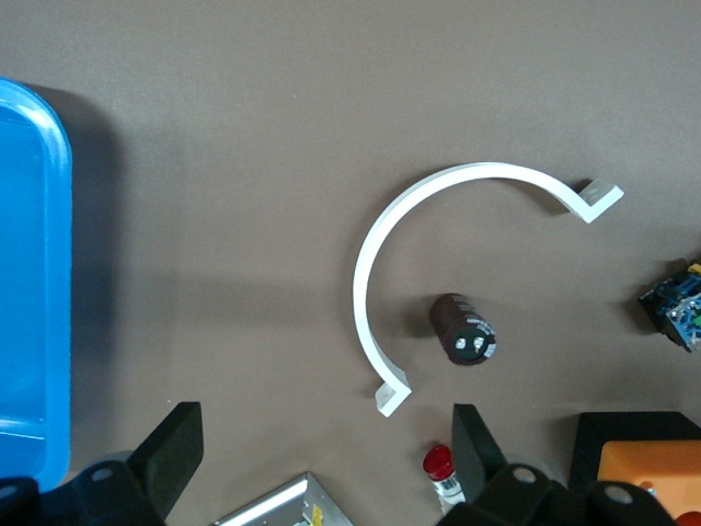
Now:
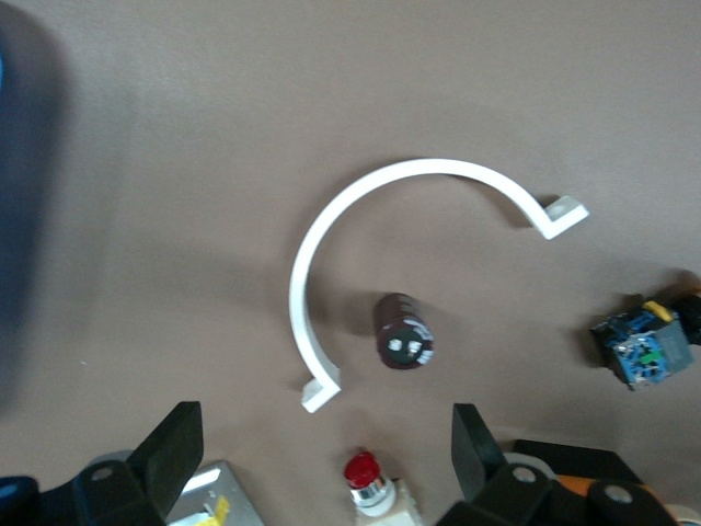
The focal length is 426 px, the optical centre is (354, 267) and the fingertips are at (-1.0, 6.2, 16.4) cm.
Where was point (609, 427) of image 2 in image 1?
[670, 388]
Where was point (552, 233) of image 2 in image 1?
[591, 217]
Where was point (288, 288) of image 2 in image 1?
[351, 306]
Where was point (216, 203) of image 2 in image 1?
[271, 237]
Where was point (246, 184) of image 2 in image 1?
[297, 216]
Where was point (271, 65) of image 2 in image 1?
[303, 103]
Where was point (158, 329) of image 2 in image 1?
[233, 358]
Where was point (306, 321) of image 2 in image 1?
[371, 333]
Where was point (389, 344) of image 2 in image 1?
[455, 344]
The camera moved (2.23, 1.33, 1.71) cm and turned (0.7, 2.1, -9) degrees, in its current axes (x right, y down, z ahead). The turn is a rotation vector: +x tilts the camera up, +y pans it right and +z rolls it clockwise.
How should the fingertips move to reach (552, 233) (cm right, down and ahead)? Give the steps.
Match in image 1: (591, 217)
Lens distortion: small
Corrected for the turn = (591, 217) rotated by (-0.7, -2.1, 9) degrees = (575, 259)
Disparity in y = 259 - 233 = 26 px
Pixels from centre = 259 - 267 = -8 px
Depth = (focal length * move down - pixels from centre * move ahead) / disparity = (426 * 1.33 - (-8) * 1.71) / 26 = (566.58 - (-13.68)) / 26 = 580.26 / 26 = 22.3 cm
Right of the camera = (x - centre x) * depth / focal length = (552 - 354) * 22.3 / 426 = 10.4 cm
Down from the camera = (y - centre y) * depth / focal length = (233 - 267) * 22.3 / 426 = -1.8 cm
Offset = (right, down, depth) - fingertips = (10.4, -1.8, 22.3) - (-1.0, 6.2, 16.4) = (11.4, -8.0, 5.9) cm
Between the fingers? no
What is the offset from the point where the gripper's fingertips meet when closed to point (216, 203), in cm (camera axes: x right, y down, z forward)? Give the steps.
Match in image 1: (271, 237)
Lens distortion: small
Corrected for the turn = (271, 237) rotated by (-0.7, -2.1, 9) degrees = (260, 228)
Disparity in x = 260 - 216 = 44 px
Pixels from centre = 260 - 354 = -94 px
Depth = (focal length * move right - pixels from centre * move ahead) / disparity = (426 * 2.23 - (-94) * 1.71) / 44 = (949.98 - (-160.74)) / 44 = 1110.72 / 44 = 25.2 cm
Right of the camera = (x - centre x) * depth / focal length = (216 - 354) * 25.2 / 426 = -8.2 cm
Down from the camera = (y - centre y) * depth / focal length = (203 - 267) * 25.2 / 426 = -3.8 cm
Offset = (right, down, depth) - fingertips = (-8.2, -3.8, 25.2) - (-1.0, 6.2, 16.4) = (-7.2, -10.0, 8.8) cm
Between the fingers? no
